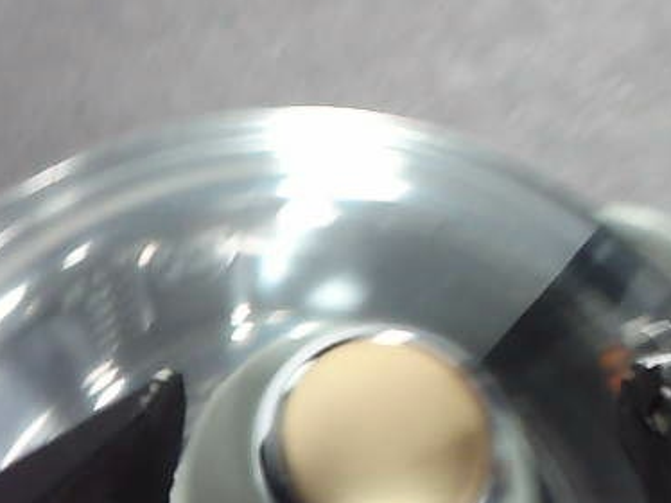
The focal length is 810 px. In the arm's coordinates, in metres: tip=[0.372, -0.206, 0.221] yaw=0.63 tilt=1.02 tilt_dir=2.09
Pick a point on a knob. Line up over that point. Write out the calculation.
Knob: at (377, 471)
Spot straight below the gripper: (389, 433)
Offset right in the image ≈ -0.003 m
Offset up in the image ≈ -0.007 m
Image right, in the arm's axes = (cos(yaw), sin(yaw)) = (cos(0.63), sin(0.63)) = (0.808, 0.589)
Image up, in the arm's axes = (-sin(yaw), cos(yaw)) = (-0.589, 0.808)
Move = offset right × image right + offset up × image up = -0.003 × (0.808, 0.589) + (-0.007) × (-0.589, 0.808) = (0.002, -0.007) m
Goal = tip + move = (0.372, -0.206) + (0.002, -0.007) = (0.374, -0.213) m
Length of the move = √(0.002² + (-0.007)²) = 0.007 m
Lined up to begin with (within 0.02 m)? 0.007 < 0.02, so yes
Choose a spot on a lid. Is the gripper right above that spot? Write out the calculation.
Lid: at (178, 266)
Spot straight below the gripper: (389, 433)
Offset right in the image ≈ -0.052 m
Offset up in the image ≈ 0.076 m
Image right, in the arm's axes = (cos(yaw), sin(yaw)) = (cos(0.63), sin(0.63)) = (0.808, 0.589)
Image up, in the arm's axes = (-sin(yaw), cos(yaw)) = (-0.589, 0.808)
Move = offset right × image right + offset up × image up = -0.052 × (0.808, 0.589) + 0.076 × (-0.589, 0.808) = (-0.087, 0.031) m
Goal = tip + move = (0.372, -0.206) + (-0.087, 0.031) = (0.285, -0.175) m
Length of the move = √((-0.087)² + 0.031²) = 0.092 m
Lined up (within 0.02 m)? 0.092 ≥ 0.02, so no
